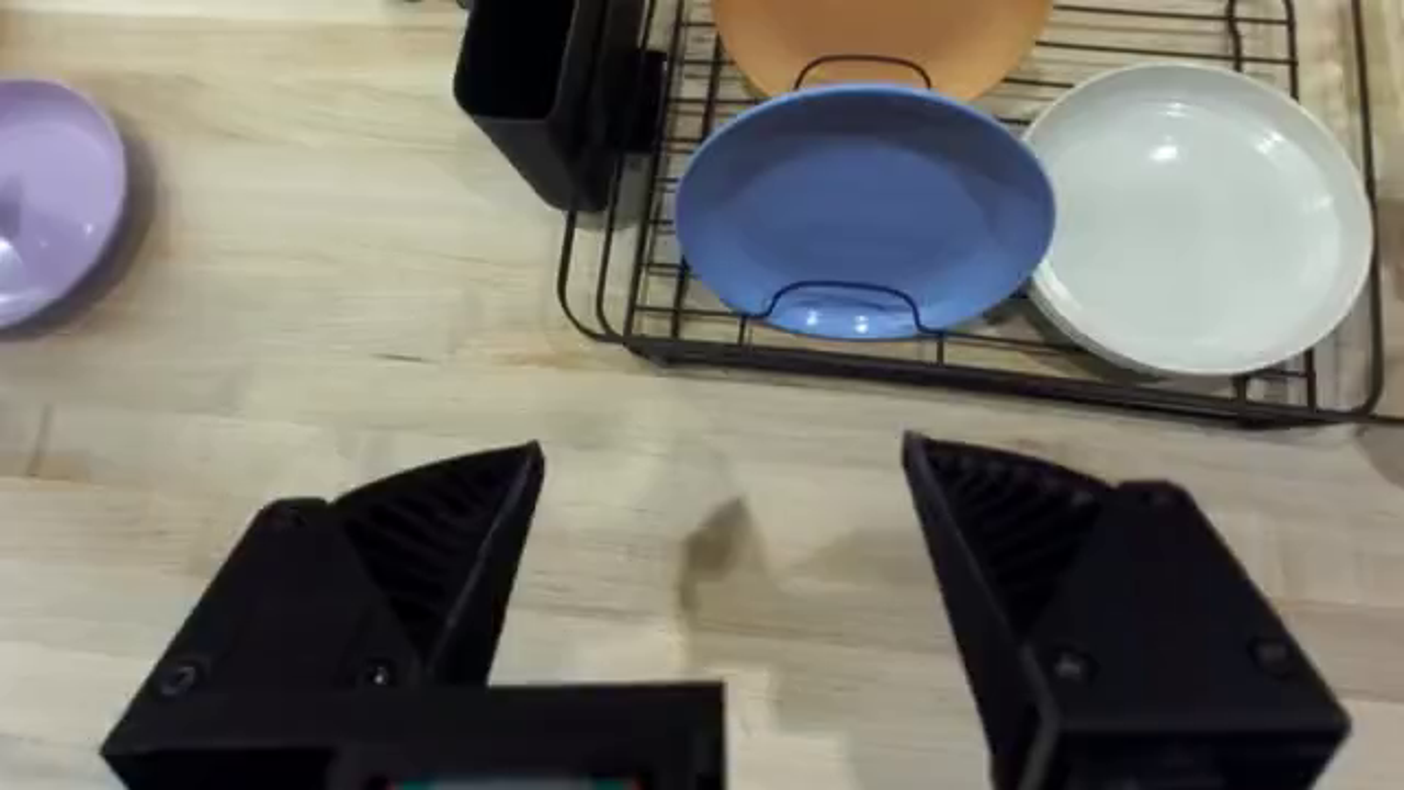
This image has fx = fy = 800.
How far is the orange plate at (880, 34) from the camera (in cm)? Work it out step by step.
Physical size ≈ 16.6 cm
Opposite edges: (725, 50), (1032, 50)
Size in the image = 1032 - 725 = 307 px
Depth = focal length · physical size / size in the image = 800 · 16.6 / 307 = 43.3 cm
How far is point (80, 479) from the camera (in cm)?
47.4
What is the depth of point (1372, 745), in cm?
39.3
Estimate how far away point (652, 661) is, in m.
0.43
